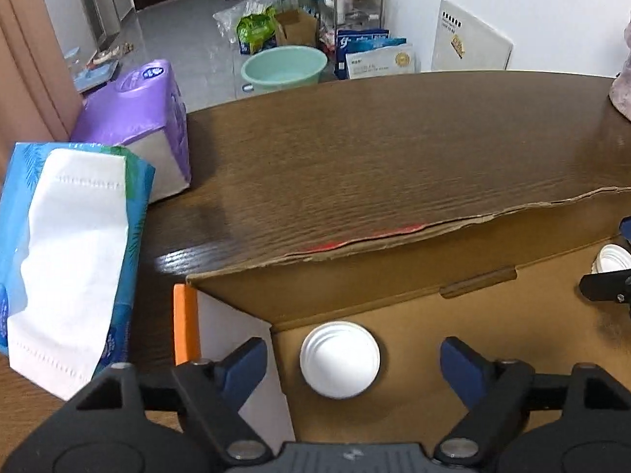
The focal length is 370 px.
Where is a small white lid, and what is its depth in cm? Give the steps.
Location: (338, 354)
Opposite edges: (300, 360), (380, 360)
Span in pixels = 380 - 300 = 80 px
True span ≈ 4.1 cm
Depth = focal length · true span / span in pixels = 370 · 4.1 / 80 = 19.0 cm
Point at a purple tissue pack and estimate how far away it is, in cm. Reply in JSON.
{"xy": [138, 112], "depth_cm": 22.6}
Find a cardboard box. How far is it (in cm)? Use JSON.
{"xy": [295, 27], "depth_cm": 172.6}
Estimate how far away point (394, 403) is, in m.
0.18
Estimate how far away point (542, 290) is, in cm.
22.0
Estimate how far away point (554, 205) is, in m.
0.18
